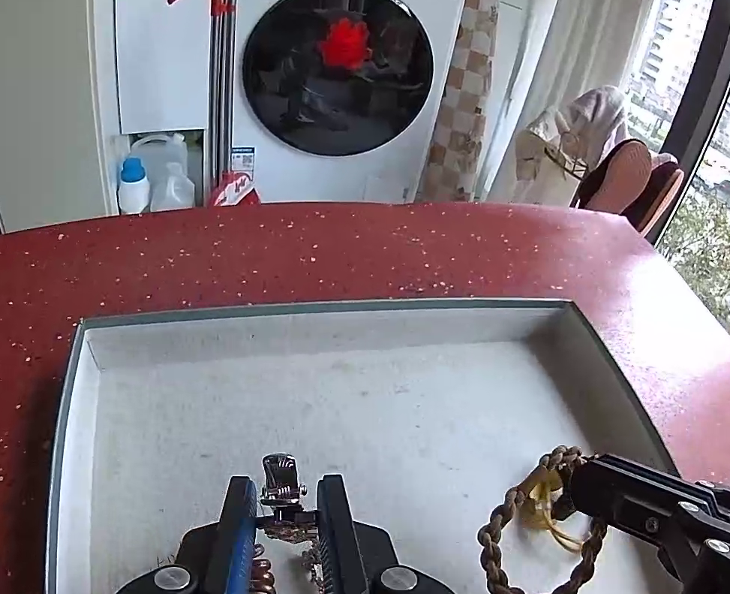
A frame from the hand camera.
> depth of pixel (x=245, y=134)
Roughly 1.12 m.
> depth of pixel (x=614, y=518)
Roughly 0.13 m.
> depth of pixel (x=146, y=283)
Roughly 0.27 m.
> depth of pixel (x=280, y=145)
Roughly 1.18 m.
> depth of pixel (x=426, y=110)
Roughly 1.23 m.
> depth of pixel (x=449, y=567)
Roughly 0.17 m.
